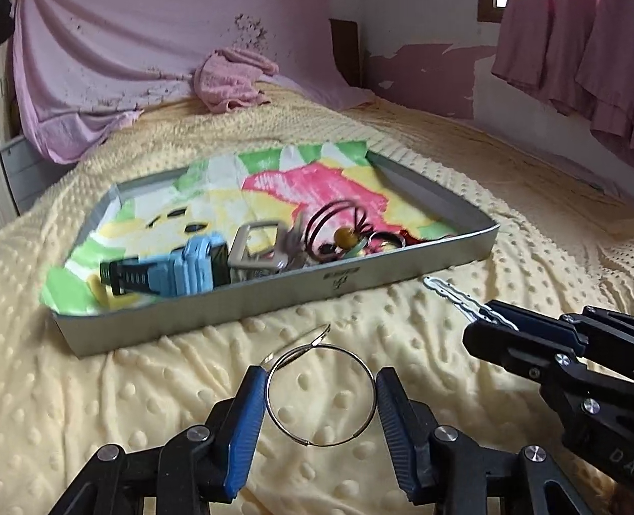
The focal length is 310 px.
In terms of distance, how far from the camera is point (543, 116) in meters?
0.792

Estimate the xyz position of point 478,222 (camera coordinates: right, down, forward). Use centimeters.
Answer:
(15.2, -3.6, 26.7)

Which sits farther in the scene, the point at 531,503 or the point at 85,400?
the point at 85,400

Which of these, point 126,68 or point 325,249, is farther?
point 126,68

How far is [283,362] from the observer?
6.21 inches

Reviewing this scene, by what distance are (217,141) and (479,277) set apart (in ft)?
1.830

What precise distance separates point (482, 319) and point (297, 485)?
0.111 m

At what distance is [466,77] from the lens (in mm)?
1047

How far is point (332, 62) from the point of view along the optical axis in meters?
1.521

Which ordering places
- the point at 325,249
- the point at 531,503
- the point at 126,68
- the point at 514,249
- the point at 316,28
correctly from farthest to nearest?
the point at 316,28 > the point at 126,68 > the point at 514,249 > the point at 325,249 > the point at 531,503

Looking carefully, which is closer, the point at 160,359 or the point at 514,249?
the point at 160,359

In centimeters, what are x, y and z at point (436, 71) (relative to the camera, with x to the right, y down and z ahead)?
(54.2, -88.5, 118.5)

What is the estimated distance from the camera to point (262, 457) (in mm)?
117

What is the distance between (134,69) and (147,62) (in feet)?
0.262

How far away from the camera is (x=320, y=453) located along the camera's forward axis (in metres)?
0.123

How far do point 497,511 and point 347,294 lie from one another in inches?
6.24

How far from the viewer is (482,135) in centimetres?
95.4

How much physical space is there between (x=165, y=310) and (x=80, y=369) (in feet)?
0.234

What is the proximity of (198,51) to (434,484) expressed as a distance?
1.681 m

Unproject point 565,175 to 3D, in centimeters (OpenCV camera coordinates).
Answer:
(75.2, -28.0, 70.7)

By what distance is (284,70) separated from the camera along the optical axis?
144.0 centimetres

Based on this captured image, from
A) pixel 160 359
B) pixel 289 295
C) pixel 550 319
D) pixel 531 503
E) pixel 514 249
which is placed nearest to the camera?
pixel 531 503

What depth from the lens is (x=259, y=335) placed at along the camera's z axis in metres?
0.171
